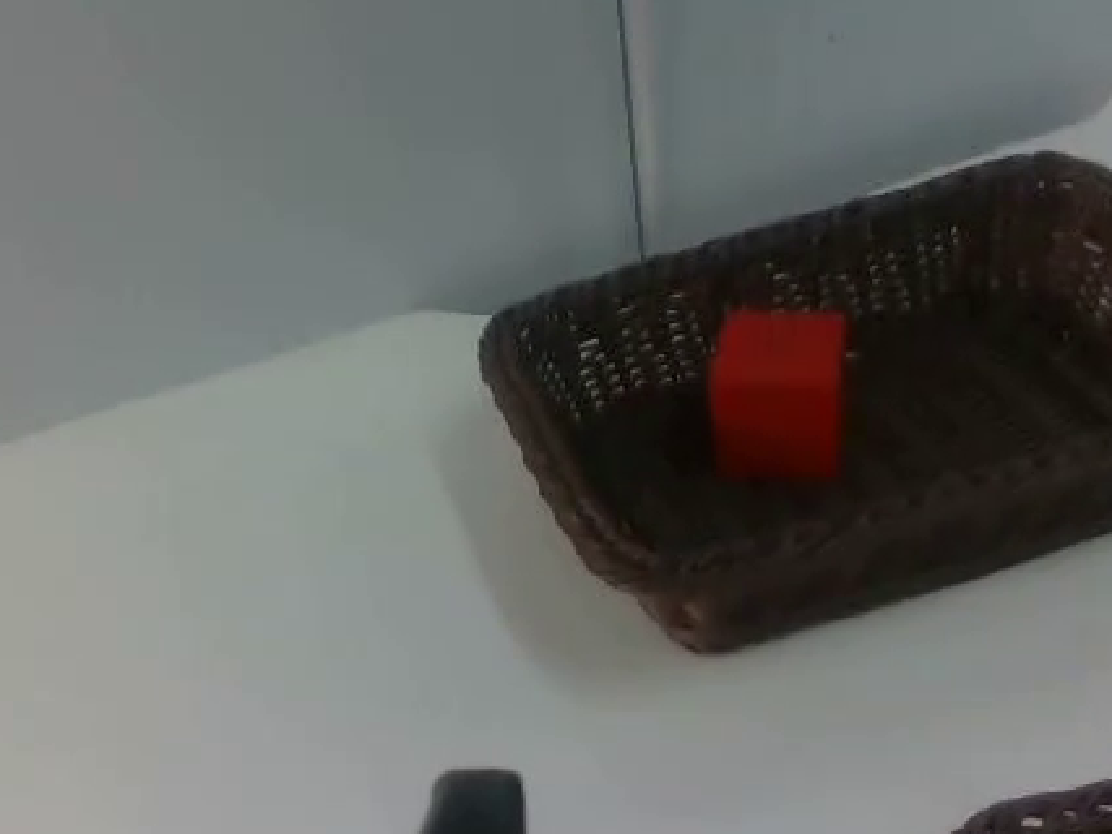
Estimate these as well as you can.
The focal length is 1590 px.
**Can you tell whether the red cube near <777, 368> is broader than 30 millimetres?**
Yes.

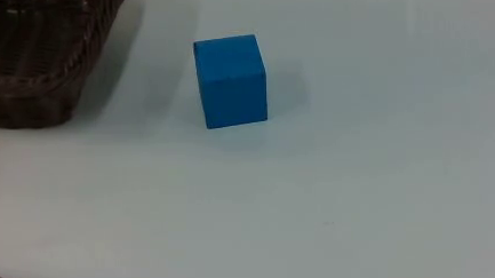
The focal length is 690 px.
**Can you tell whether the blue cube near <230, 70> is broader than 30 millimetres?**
Yes.

